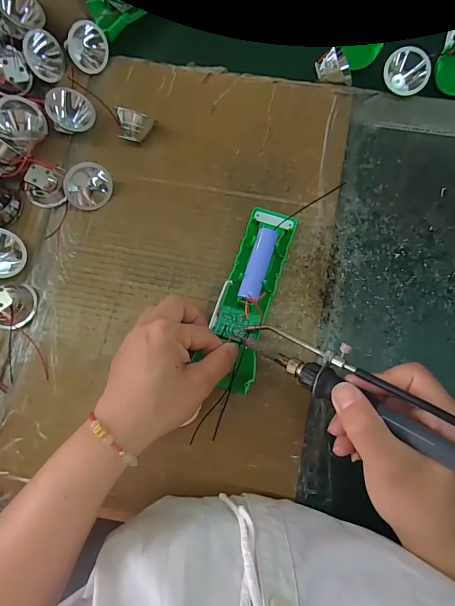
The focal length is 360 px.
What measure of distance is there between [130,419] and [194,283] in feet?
0.471

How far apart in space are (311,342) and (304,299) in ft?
0.126

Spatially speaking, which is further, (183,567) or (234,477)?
(234,477)

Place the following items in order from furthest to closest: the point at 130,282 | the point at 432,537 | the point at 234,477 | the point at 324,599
the point at 130,282 > the point at 234,477 > the point at 432,537 > the point at 324,599

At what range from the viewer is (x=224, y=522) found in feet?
0.748

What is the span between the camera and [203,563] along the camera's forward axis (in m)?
0.200

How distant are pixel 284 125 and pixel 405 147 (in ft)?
0.379

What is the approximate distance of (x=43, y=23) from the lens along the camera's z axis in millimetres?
327

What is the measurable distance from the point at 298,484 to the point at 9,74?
1.406 ft

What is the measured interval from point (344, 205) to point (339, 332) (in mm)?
118

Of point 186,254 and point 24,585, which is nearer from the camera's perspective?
point 24,585

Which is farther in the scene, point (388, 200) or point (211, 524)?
point (388, 200)

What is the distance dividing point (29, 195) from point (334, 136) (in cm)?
29.2

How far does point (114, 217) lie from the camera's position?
34.6 centimetres

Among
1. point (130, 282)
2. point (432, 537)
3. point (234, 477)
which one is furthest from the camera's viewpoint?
point (130, 282)

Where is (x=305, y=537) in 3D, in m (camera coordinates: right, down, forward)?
(0.048, 0.143, 0.222)

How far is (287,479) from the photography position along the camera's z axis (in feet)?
0.981

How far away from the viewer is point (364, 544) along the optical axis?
220 mm

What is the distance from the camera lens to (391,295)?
0.326m

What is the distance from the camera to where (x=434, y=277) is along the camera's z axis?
324 millimetres

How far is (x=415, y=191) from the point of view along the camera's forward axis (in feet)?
1.101

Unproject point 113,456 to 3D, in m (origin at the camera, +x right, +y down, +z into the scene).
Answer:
(-0.067, 0.091, 0.216)

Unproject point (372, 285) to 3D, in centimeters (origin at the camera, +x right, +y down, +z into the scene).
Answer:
(13.1, -1.6, 32.9)
